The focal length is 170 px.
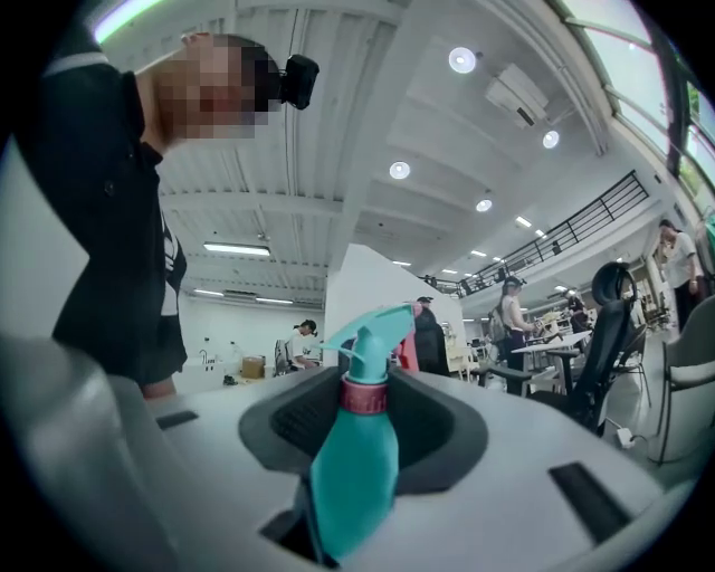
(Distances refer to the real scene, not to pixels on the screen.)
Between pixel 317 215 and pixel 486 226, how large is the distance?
16.573 ft

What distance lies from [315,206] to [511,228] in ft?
18.411

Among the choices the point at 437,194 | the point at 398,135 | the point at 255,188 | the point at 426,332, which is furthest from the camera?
the point at 437,194

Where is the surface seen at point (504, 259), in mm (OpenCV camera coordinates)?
(4600, -817, 4538)

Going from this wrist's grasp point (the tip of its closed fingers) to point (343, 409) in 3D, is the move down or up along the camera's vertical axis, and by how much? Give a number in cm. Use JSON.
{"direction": "down", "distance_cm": 2.8}

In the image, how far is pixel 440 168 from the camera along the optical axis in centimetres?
312.9

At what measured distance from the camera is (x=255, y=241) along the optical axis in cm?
247.7

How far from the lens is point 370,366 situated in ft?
0.325

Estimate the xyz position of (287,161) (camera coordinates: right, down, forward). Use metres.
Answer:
(-0.720, -1.178, 1.323)

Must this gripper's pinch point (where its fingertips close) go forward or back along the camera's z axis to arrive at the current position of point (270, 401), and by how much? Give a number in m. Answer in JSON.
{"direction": "back", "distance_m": 0.048}

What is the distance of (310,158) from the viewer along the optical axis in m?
1.329

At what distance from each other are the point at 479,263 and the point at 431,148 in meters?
4.213

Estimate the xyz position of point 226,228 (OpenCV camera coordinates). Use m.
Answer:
(-2.106, -0.867, 2.111)

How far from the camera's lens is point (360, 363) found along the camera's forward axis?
0.100 m

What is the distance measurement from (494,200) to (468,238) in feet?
4.491

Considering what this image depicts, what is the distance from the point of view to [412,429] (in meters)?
0.074

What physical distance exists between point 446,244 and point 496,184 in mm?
2329

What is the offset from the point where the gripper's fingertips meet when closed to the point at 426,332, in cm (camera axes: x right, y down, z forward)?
(40.0, 24.4, 89.1)

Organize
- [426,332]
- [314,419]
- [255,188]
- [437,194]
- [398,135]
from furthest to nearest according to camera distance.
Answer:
1. [437,194]
2. [398,135]
3. [255,188]
4. [426,332]
5. [314,419]

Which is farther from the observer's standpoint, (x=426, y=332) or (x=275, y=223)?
(x=275, y=223)

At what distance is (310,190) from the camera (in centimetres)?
169.3

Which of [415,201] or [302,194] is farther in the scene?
[415,201]

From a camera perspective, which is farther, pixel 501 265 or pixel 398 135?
pixel 501 265

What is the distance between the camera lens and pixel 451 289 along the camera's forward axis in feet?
19.474

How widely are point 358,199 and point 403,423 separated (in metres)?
1.768

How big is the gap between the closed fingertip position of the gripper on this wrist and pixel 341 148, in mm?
1726

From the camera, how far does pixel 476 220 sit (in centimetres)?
423.7
